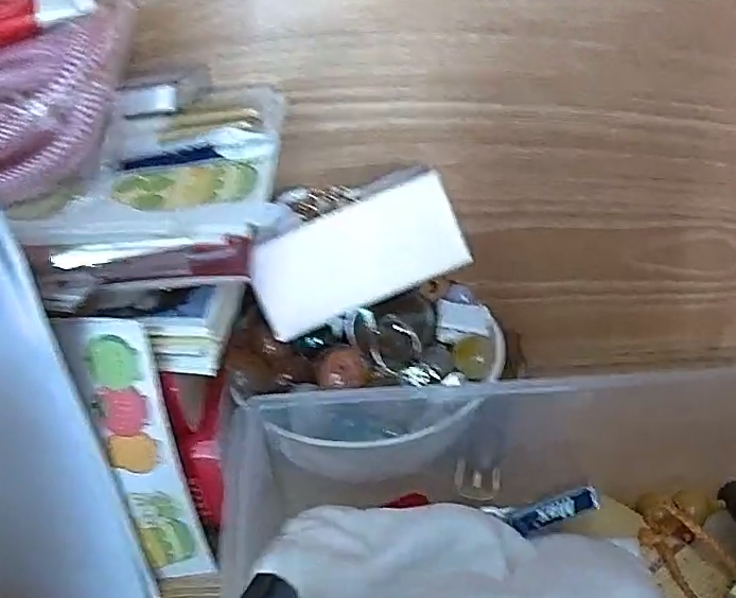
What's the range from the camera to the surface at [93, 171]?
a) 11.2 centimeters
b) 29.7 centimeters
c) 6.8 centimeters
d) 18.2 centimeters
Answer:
d)
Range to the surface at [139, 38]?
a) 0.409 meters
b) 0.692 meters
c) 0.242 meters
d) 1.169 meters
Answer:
c)
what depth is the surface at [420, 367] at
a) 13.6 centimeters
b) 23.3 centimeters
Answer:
b)
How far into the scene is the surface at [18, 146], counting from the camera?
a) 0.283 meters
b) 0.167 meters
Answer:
b)
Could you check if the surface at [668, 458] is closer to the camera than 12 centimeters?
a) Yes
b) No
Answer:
b)
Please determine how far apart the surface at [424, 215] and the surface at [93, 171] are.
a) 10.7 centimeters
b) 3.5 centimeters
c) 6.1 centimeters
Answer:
a)
